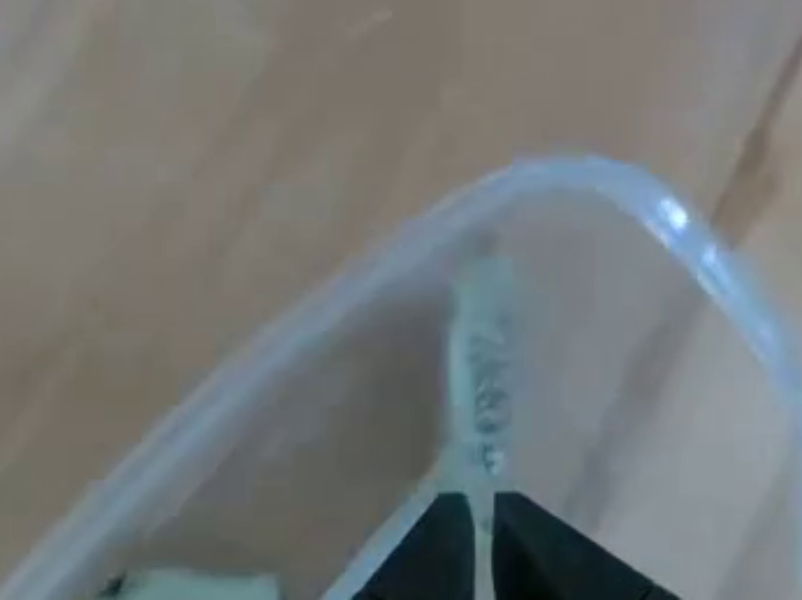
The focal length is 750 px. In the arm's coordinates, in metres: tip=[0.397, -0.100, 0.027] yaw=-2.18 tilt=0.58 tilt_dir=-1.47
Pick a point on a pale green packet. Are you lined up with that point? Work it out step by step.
Pale green packet: pixel (476, 378)
Going straight down, the gripper lands at: (388, 493)
Offset right in the picture ≈ 0.012 m
Offset up in the picture ≈ 0.021 m
Picture right, in the arm's axes = (cos(yaw), sin(yaw)) = (cos(-2.18), sin(-2.18)) = (-0.572, -0.820)
Picture up, in the arm's axes = (-sin(yaw), cos(yaw)) = (0.820, -0.572)
Move = offset right × picture right + offset up × picture up = 0.012 × (-0.572, -0.820) + 0.021 × (0.820, -0.572) = (0.010, -0.022) m
New position = tip + move = (0.397, -0.100) + (0.010, -0.022) = (0.407, -0.122) m
Distance to move = √(0.010² + (-0.022)²) = 0.024 m
Lined up (within 0.02 m)? 0.024 ≥ 0.02, so no
